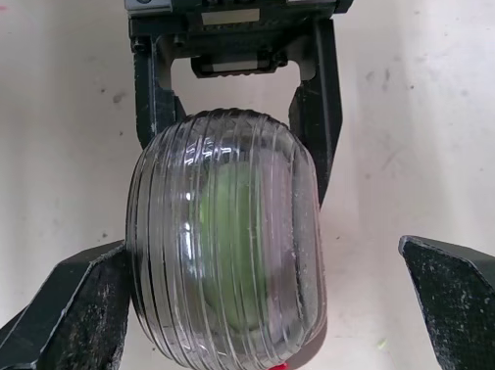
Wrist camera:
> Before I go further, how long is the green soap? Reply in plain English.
The physical length of the green soap comes to roughly 3.8 cm.
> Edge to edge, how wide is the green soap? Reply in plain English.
Width-wise, the green soap comes in at 1.3 cm.
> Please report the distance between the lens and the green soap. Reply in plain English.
The estimated depth of the green soap from the camera is 8.6 cm.
